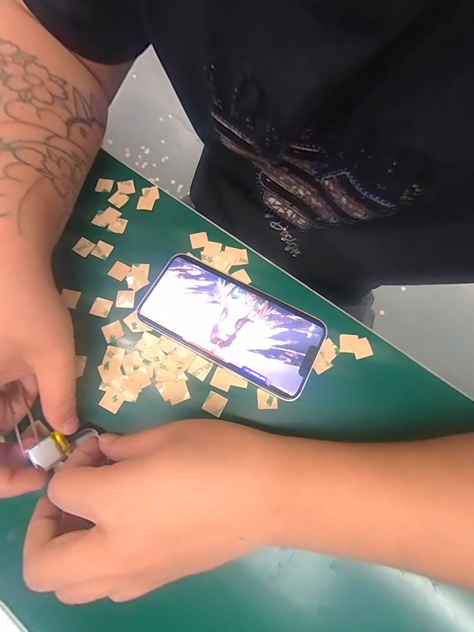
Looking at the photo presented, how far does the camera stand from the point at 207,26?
16.9cm

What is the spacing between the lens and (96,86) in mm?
256

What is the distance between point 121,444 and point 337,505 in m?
0.132

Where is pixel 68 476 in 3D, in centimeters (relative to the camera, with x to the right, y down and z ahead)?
(-9.2, 8.8, 15.2)

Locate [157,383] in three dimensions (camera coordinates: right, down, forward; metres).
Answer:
(-0.061, 0.052, 0.215)

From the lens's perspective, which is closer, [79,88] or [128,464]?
[128,464]

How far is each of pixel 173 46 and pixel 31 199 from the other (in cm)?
15.4

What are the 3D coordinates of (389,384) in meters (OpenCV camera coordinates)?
(0.120, 0.054, 0.220)

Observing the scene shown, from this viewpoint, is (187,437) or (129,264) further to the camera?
(129,264)

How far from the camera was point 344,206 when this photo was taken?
205mm

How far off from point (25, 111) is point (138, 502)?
276 mm

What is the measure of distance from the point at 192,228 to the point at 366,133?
0.514ft

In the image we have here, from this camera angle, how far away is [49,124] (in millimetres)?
215

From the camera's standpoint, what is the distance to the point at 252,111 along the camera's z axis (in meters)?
0.187

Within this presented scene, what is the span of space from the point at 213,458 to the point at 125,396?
0.322 ft

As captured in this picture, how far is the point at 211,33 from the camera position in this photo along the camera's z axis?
170mm

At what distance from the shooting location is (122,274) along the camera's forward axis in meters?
0.243

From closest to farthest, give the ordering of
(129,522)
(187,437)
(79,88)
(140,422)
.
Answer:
(129,522) < (187,437) < (140,422) < (79,88)

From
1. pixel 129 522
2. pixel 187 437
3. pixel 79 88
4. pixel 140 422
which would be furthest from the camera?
pixel 79 88

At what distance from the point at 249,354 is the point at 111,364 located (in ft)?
0.358

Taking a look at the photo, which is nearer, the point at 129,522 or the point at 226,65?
the point at 129,522

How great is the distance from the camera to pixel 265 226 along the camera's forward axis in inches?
11.54

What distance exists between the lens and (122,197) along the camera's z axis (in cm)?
26.9
